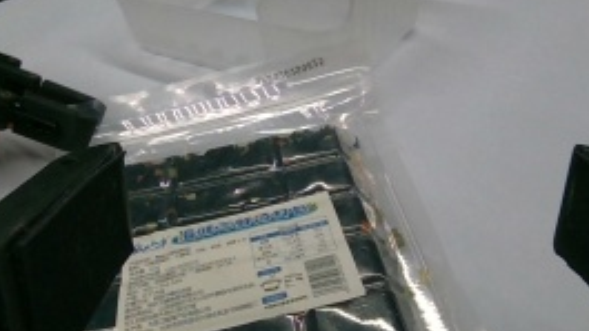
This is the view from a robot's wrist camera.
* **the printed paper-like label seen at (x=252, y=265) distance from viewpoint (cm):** 20
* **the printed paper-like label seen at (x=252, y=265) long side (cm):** 9
